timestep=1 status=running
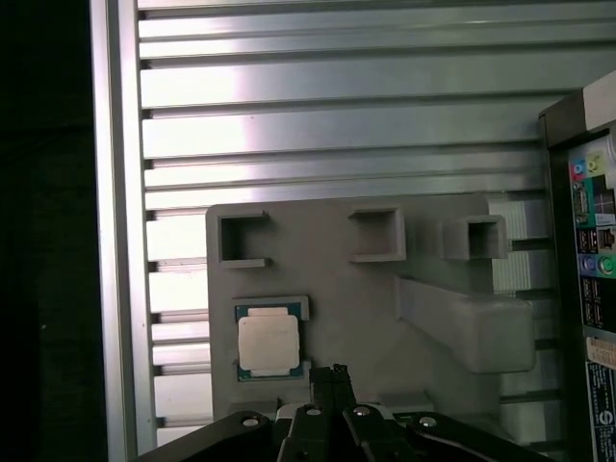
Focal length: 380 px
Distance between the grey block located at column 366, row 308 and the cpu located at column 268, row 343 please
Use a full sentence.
A straight line from the grey block located at column 366, row 308 to the cpu located at column 268, row 343 would be 3.1 inches long.
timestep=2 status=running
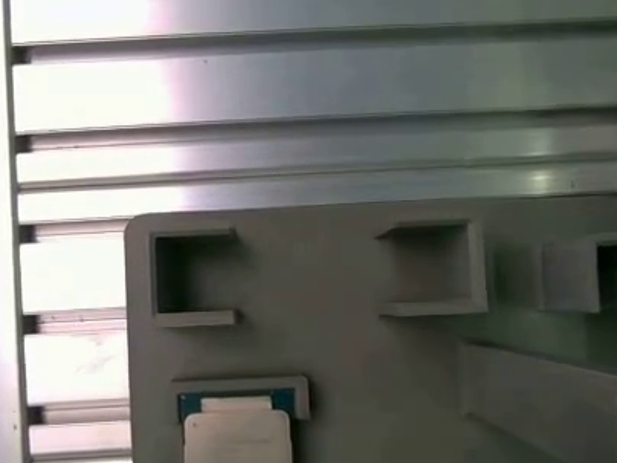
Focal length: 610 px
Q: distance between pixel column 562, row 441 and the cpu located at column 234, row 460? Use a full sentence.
Between pixel column 562, row 441 and the cpu located at column 234, row 460, the distance is 4.8 inches.
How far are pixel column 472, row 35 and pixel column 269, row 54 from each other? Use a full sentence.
As the crow flies, pixel column 472, row 35 to pixel column 269, row 54 is 3.7 inches.
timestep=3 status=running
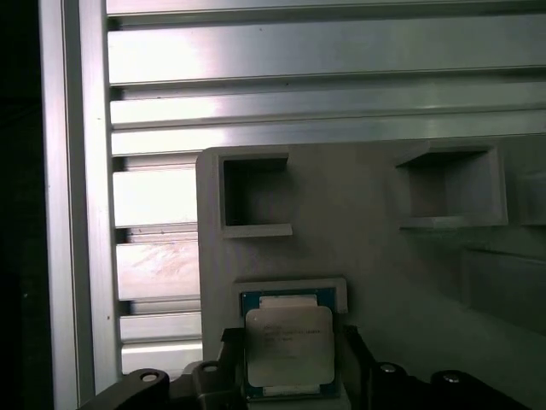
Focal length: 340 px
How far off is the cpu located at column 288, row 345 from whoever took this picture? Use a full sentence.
Measured from the camera, the cpu located at column 288, row 345 is 6.4 inches away.
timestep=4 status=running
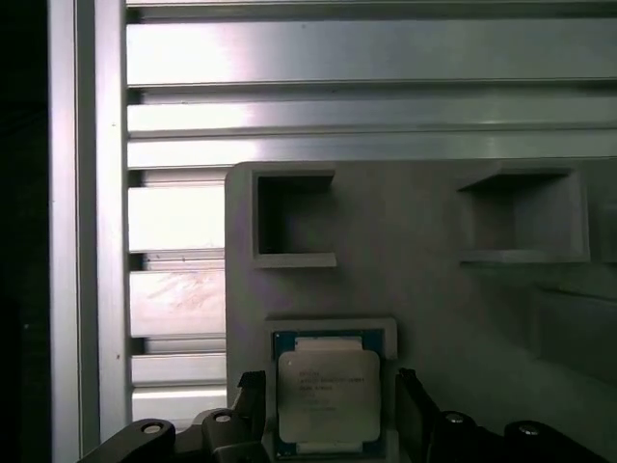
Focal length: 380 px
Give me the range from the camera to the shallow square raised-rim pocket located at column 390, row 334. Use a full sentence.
The shallow square raised-rim pocket located at column 390, row 334 appears at a camera distance of 6.4 inches.
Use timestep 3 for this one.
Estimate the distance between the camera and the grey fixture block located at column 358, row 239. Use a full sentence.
The distance between the lens and the grey fixture block located at column 358, row 239 is 7.2 inches.
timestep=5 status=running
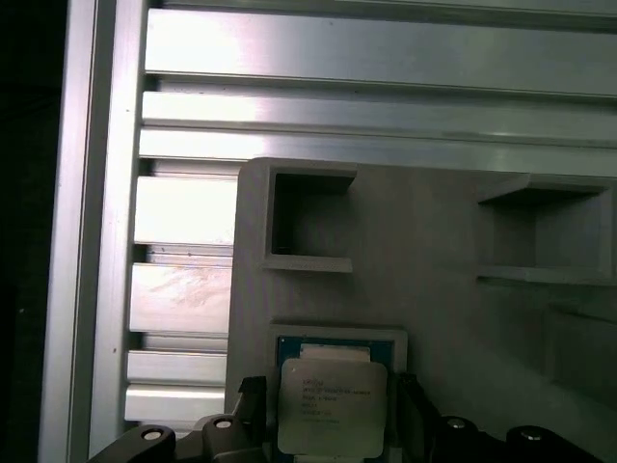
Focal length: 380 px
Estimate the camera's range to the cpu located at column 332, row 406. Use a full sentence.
Measured from the camera, the cpu located at column 332, row 406 is 5.9 inches away.
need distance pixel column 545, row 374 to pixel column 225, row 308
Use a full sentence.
The distance separating pixel column 545, row 374 and pixel column 225, row 308 is roughly 5.8 inches.
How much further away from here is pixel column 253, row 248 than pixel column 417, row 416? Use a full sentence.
Depth-wise, pixel column 253, row 248 exceeds pixel column 417, row 416 by 1.8 inches.
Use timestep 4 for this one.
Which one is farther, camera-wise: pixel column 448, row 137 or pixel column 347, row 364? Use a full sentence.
For pixel column 448, row 137 versus pixel column 347, row 364, the deeper object is pixel column 448, row 137.
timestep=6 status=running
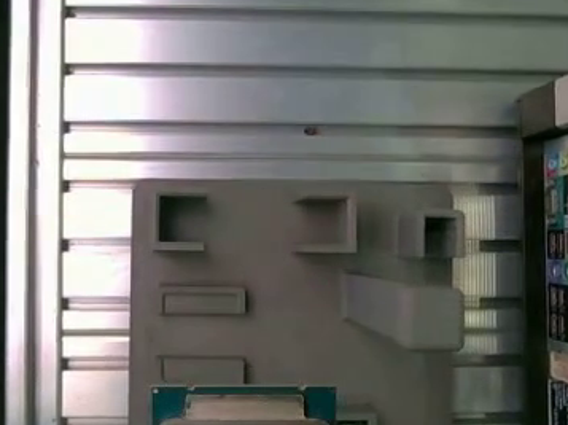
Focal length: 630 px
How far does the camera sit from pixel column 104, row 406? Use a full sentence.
Along the camera's viewing axis, pixel column 104, row 406 is 16.2 inches out.
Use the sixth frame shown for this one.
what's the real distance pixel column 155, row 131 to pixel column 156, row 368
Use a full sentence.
The estimated distance from pixel column 156, row 368 to pixel column 155, row 131 is 6.2 inches.
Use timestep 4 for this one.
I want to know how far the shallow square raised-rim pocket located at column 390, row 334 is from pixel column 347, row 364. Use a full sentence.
The vector from the shallow square raised-rim pocket located at column 390, row 334 to pixel column 347, row 364 has a length of 0.9 inches.
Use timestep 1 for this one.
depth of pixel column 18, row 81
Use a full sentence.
From the look of it, pixel column 18, row 81 is 44.5 inches from the camera.
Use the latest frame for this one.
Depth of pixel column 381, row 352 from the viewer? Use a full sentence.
Seen from the camera, pixel column 381, row 352 lies at a depth of 17.2 inches.
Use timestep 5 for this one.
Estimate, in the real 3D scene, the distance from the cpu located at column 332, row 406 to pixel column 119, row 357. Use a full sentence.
A string stretched from the cpu located at column 332, row 406 to pixel column 119, row 357 would measure 3.9 inches.
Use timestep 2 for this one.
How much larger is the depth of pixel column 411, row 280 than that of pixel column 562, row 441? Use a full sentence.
Along the optical axis, pixel column 411, row 280 is offset behind pixel column 562, row 441 by 3.4 inches.
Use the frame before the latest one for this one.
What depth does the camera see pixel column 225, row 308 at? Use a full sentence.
Measured from the camera, pixel column 225, row 308 is 6.9 inches away.
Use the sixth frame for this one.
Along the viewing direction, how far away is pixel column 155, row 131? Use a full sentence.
Pixel column 155, row 131 sits 16.8 inches from the camera.
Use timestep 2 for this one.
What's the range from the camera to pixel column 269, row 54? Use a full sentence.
In camera coordinates, pixel column 269, row 54 has a depth of 10.9 inches.
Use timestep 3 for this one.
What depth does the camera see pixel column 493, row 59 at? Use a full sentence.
The estimated depth of pixel column 493, row 59 from the camera is 7.6 inches.
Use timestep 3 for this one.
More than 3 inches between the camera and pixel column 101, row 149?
yes
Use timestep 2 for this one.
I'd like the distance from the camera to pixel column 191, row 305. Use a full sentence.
Pixel column 191, row 305 appears at a camera distance of 10.1 inches.
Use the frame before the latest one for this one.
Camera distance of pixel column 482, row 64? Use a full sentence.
Pixel column 482, row 64 lies at roughly 7.1 inches from the camera.
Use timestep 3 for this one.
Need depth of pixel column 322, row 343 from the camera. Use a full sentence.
The z-distance from the camera to pixel column 322, row 343 is 6.5 inches.
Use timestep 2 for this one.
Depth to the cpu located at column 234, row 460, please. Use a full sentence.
The photo places the cpu located at column 234, row 460 at a depth of 9.3 inches.
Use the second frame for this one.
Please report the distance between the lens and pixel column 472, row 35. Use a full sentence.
Pixel column 472, row 35 has a depth from the camera of 11.3 inches.
